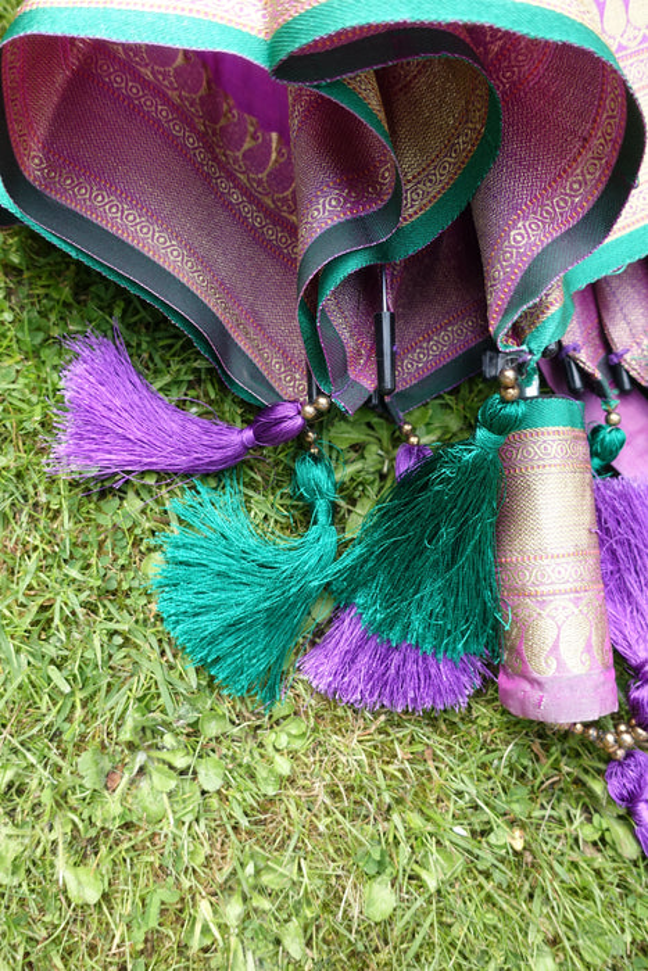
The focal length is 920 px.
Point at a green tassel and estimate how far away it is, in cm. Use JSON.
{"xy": [435, 548], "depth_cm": 34.6}
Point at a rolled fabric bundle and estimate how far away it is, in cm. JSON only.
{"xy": [552, 573], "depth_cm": 34.0}
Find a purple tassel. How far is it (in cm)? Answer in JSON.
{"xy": [387, 660], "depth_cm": 35.9}
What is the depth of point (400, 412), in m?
0.380
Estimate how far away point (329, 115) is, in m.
0.316
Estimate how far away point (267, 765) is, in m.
0.358
